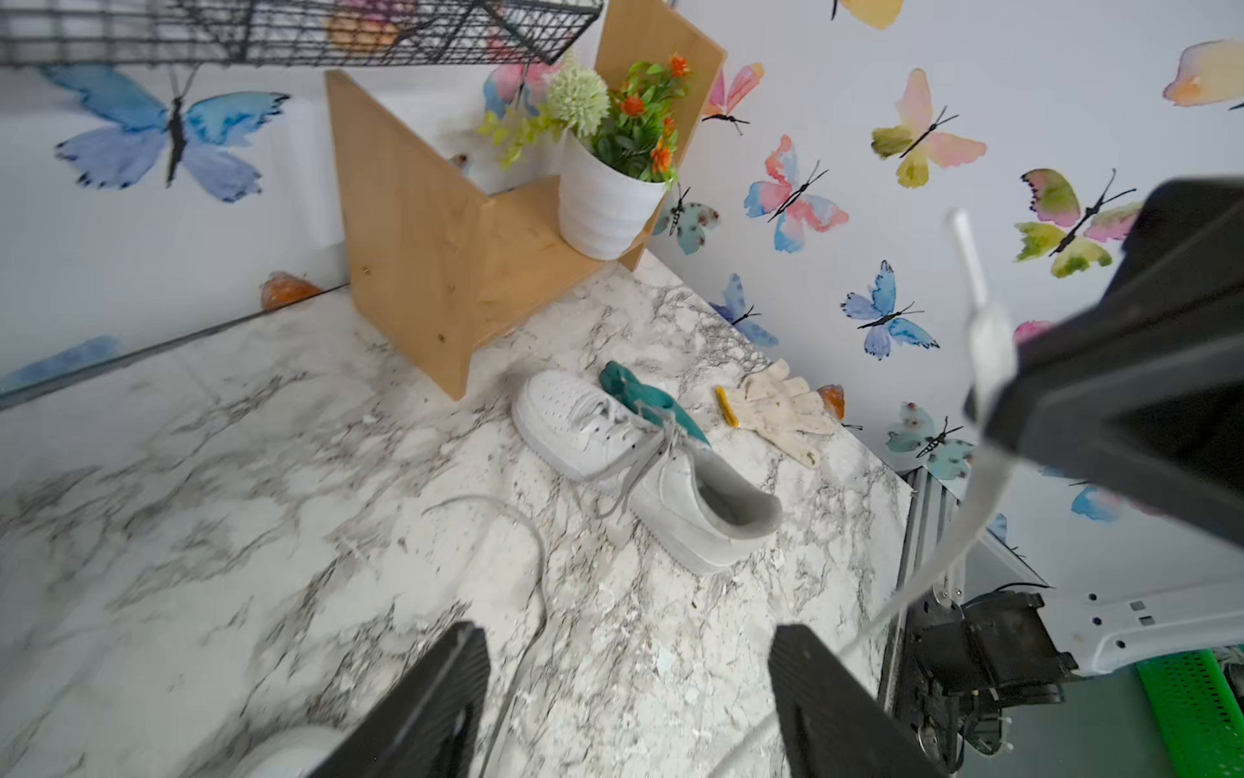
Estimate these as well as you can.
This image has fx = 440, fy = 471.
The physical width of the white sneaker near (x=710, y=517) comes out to 9.2 centimetres.
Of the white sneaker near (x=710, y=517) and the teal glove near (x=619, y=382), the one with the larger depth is the teal glove.
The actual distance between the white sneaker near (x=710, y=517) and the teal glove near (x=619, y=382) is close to 19.4 centimetres.
